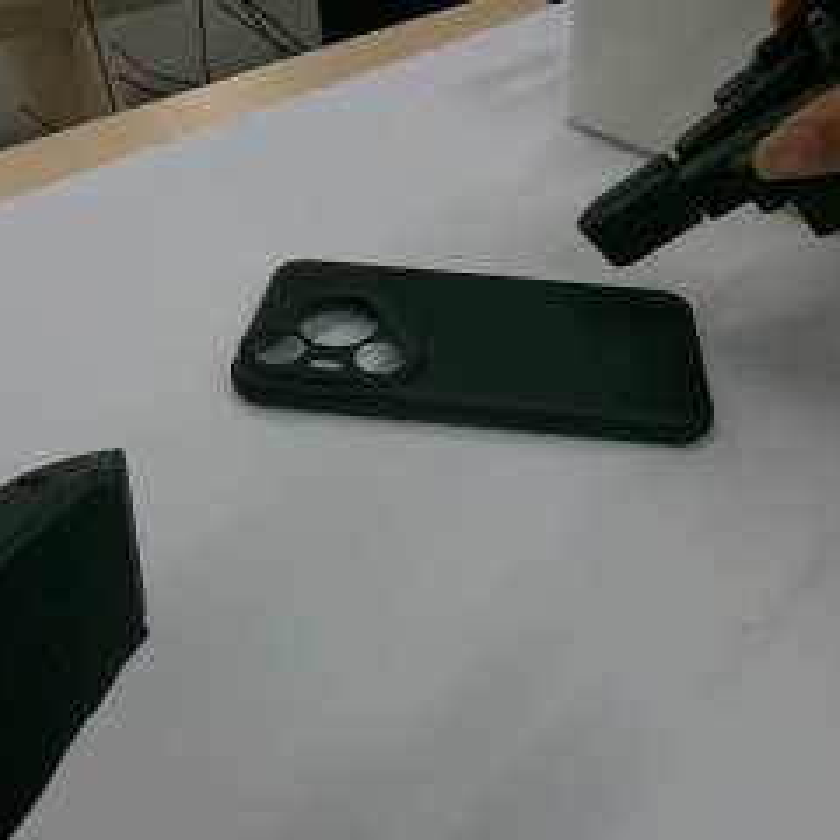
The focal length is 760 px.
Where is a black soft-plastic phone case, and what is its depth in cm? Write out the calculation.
Location: (379, 341)
Endpoints: (254, 329), (700, 371)
Span in the image = √((700 − 254)² + (371 − 329)²) = 448 px
Real span ≈ 16.2 cm
Distance = focal length × real span ÷ span in the image = 760 × 16.2 ÷ 448 = 27.5 cm
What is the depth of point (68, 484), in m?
0.08
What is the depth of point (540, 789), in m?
0.18
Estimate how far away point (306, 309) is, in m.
0.29
